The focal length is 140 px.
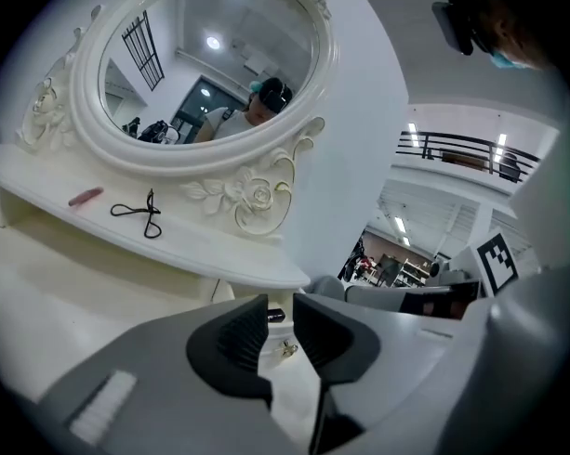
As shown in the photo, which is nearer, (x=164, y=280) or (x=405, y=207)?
(x=164, y=280)

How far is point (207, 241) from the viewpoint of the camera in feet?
0.666

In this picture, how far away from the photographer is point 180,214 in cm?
21.5

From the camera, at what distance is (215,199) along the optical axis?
23.7 cm

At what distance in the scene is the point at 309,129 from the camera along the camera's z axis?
27.3 centimetres

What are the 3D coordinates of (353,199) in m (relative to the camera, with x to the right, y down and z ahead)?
(0.270, -0.111, 0.514)

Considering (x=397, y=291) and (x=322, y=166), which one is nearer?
(x=397, y=291)

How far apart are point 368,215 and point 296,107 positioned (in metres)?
0.588

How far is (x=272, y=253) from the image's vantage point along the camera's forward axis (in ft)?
1.009

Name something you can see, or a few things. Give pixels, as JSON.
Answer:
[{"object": "knob", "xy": [286, 347]}, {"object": "ornate oval mirror", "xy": [202, 76]}]

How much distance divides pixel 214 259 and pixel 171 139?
222 mm

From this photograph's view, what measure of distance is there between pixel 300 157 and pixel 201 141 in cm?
23.2

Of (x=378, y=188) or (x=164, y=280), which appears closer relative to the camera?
(x=164, y=280)

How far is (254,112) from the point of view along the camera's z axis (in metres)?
0.219

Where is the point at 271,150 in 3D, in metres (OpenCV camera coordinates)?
(-0.026, -0.147, 0.247)

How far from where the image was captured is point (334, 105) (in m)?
0.320

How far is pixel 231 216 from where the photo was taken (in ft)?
0.865

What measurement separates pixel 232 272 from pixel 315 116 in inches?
13.40
